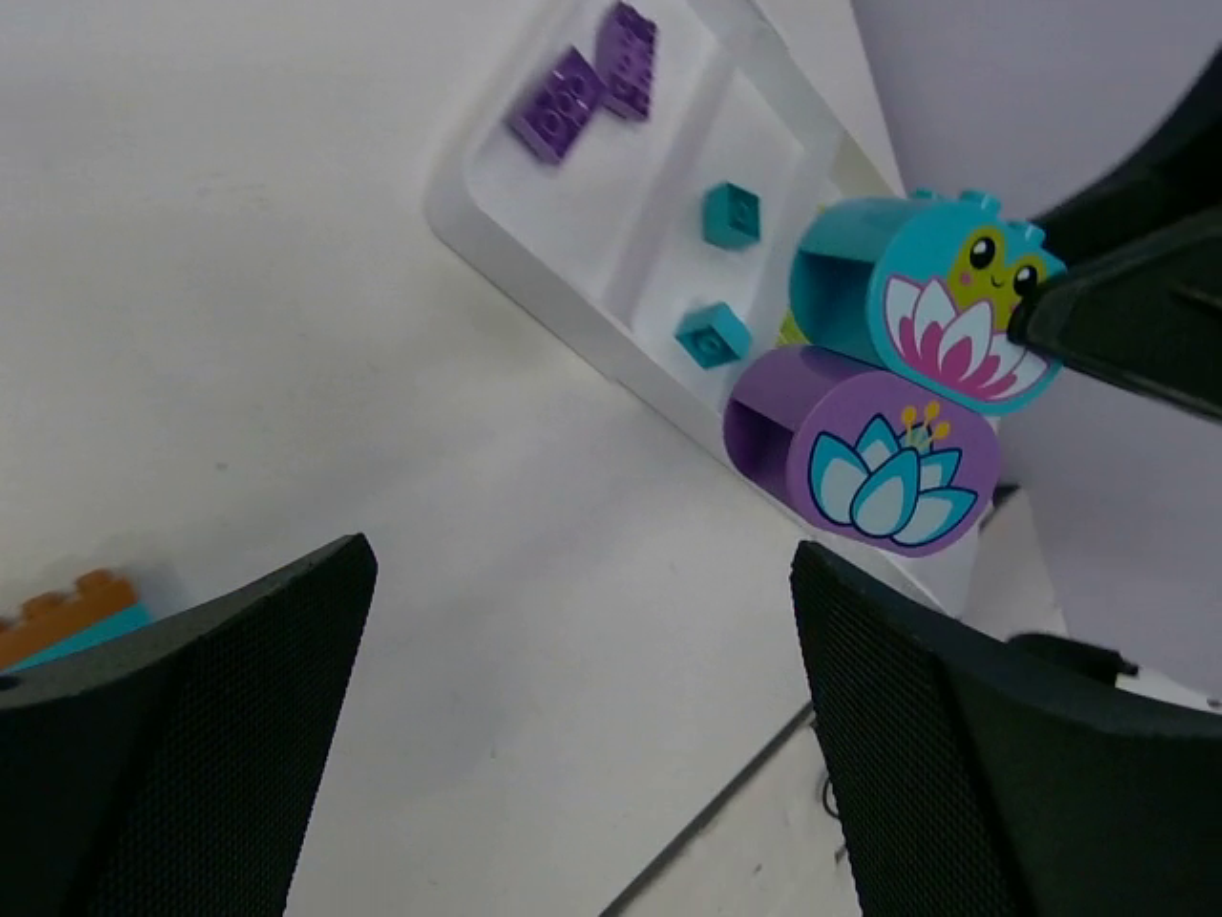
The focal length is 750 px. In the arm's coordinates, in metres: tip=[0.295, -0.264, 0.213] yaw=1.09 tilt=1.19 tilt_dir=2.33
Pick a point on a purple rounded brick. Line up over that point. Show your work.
Purple rounded brick: pixel (860, 447)
Going straight down, the gripper lands at: (288, 577)
Gap right in the image ≈ 0.053 m
Gap up in the image ≈ 0.024 m
Image right, in the arm's axes = (cos(yaw), sin(yaw)) = (cos(1.09), sin(1.09)) = (0.462, 0.887)
Image up, in the arm's axes = (-sin(yaw), cos(yaw)) = (-0.887, 0.462)
Move = gap right * image right + gap up * image up = 0.053 * (0.462, 0.887) + 0.024 * (-0.887, 0.462) = (0.003, 0.058) m
New position = tip + move = (0.295, -0.264) + (0.003, 0.058) = (0.298, -0.206) m
Distance to move = sqrt(0.003^2 + 0.058^2) = 0.058 m
Lined up before moving (within 0.02 m)? 0.058 >= 0.02, so no
